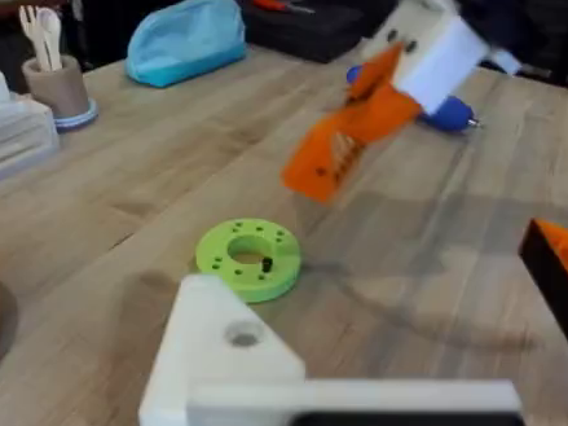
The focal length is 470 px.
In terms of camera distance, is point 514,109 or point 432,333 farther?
point 514,109

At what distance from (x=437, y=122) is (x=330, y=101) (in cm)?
15.9

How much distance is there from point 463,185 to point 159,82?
43.8 centimetres

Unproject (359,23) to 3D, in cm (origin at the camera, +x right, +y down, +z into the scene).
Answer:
(14.3, -35.8, 89.2)

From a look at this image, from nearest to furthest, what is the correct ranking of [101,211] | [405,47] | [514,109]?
[405,47]
[101,211]
[514,109]

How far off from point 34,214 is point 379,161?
374 millimetres

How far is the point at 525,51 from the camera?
0.27 metres

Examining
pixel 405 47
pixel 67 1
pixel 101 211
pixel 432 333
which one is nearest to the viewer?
pixel 405 47

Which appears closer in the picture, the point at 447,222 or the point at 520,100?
the point at 447,222

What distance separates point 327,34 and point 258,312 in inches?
22.66

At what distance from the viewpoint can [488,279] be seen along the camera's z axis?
1.364 feet

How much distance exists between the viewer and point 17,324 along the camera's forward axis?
1.128 ft

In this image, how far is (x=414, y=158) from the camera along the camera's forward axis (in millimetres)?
581

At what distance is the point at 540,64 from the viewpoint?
1.50 meters

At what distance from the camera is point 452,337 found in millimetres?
360

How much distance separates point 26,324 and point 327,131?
0.26 metres

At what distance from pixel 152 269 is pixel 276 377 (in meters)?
0.32

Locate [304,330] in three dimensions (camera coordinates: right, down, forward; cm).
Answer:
(1.6, 8.9, 35.5)

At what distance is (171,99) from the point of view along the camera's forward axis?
2.172 ft

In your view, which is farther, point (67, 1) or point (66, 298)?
point (67, 1)

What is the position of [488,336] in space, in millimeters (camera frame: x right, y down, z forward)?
(161, 97, 364)

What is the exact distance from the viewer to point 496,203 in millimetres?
512

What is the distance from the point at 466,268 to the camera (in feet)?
1.39
